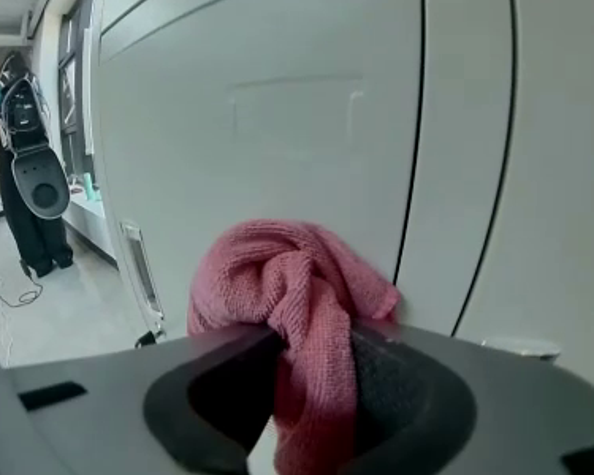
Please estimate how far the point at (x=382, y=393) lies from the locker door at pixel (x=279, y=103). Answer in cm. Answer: 12.2
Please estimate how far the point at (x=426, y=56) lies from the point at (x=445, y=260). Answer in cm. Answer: 7.3
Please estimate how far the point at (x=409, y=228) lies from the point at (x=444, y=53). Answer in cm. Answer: 6.3
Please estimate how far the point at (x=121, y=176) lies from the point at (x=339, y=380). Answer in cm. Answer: 22.2
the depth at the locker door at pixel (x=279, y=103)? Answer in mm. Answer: 89
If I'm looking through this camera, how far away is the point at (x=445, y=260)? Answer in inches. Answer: 3.2
